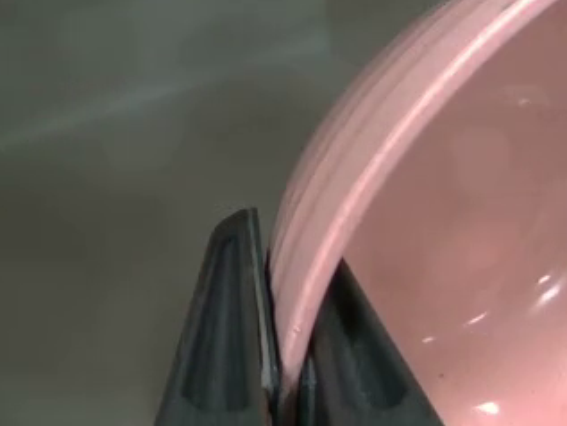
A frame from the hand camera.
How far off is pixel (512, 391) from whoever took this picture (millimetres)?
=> 160 millimetres
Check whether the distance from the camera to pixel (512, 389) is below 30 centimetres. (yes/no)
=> yes
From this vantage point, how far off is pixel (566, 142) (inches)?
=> 5.8 inches
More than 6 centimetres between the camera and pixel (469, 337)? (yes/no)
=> yes
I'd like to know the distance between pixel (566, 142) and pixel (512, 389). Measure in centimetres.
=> 6.6 centimetres
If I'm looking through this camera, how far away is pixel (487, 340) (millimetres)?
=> 161 millimetres
